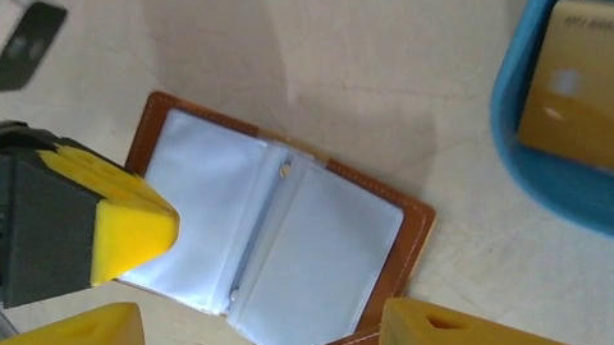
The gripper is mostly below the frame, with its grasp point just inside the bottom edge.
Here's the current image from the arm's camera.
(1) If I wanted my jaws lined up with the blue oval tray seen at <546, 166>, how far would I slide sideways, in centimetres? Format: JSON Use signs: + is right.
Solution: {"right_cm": 10.7}
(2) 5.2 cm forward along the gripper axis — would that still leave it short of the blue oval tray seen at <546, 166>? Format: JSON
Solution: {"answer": true}
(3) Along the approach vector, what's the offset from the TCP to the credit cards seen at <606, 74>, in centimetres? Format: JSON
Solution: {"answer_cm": 9.4}
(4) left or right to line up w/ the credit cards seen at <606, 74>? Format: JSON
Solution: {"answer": "right"}
